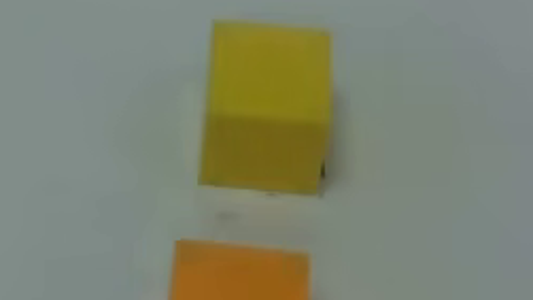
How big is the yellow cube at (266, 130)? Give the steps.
True size ~ 5.4 cm
Edges: (261, 190), (276, 27)
Size in pixels = sqrt((276 - 261)**2 + (190 - 27)**2) = 164 px
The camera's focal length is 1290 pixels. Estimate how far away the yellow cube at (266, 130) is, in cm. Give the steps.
Distance = focal length * true size / size in pixels = 1290 * 5.4 / 164 = 42.5 cm
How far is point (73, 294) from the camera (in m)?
0.399
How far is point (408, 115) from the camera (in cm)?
45.5
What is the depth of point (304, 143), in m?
0.409
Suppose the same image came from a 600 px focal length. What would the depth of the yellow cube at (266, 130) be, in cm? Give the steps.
Distance = focal length * true size / size in pixels = 600 * 5.4 / 164 = 19.8 cm
